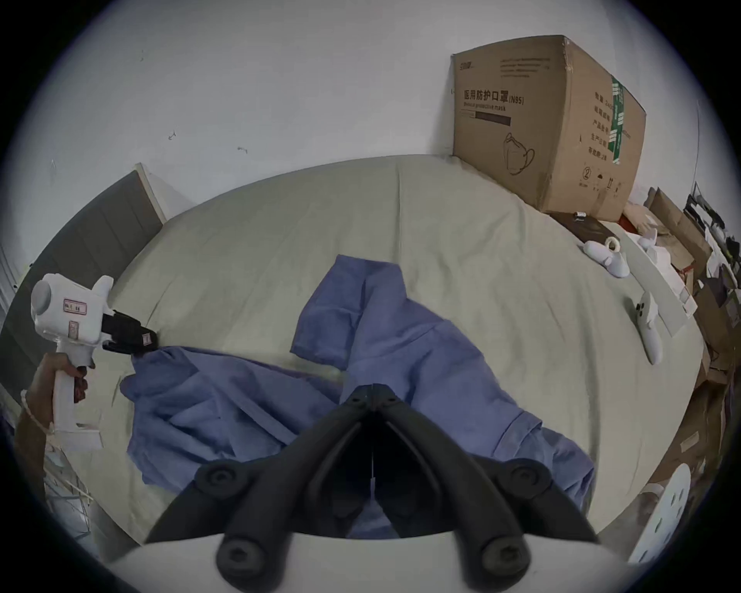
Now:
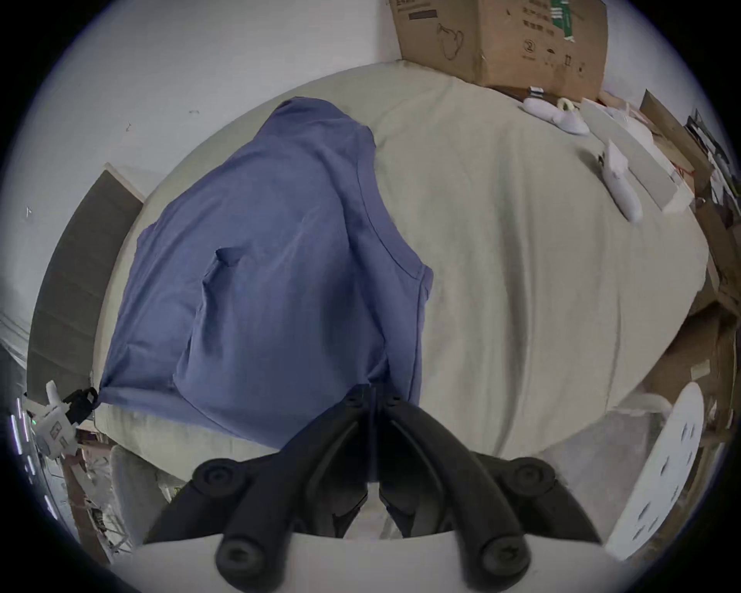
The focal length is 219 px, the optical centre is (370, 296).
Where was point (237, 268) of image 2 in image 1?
hidden
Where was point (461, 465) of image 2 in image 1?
on the gripper
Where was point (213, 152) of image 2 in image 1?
[258, 207]
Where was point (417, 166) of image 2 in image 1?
[530, 330]
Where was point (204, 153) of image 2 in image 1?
[244, 201]
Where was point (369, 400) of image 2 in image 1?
on the gripper
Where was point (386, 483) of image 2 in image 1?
on the gripper
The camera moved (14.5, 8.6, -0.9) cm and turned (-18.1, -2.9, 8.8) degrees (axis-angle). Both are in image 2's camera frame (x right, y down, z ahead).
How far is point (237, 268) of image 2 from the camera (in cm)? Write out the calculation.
In image 1: hidden, so can't triangulate
Estimated depth ≈ 20.1 cm
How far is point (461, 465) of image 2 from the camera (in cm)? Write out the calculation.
In image 1: it moves with the camera, so can't triangulate
Estimated depth ≈ 4.8 cm
